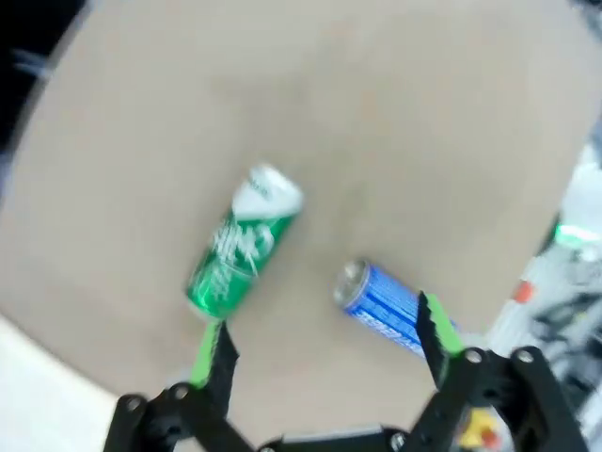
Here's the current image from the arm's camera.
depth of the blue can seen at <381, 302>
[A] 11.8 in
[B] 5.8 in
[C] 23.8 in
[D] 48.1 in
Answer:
[A] 11.8 in
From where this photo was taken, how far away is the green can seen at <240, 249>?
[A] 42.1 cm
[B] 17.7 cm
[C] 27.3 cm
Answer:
[C] 27.3 cm
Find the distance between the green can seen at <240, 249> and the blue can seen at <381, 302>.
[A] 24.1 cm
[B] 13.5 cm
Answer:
[B] 13.5 cm
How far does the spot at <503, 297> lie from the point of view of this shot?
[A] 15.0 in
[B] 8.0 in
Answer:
[A] 15.0 in
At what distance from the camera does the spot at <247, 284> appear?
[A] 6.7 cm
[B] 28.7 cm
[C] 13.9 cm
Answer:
[B] 28.7 cm
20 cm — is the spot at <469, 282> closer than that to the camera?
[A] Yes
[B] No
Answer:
[B] No
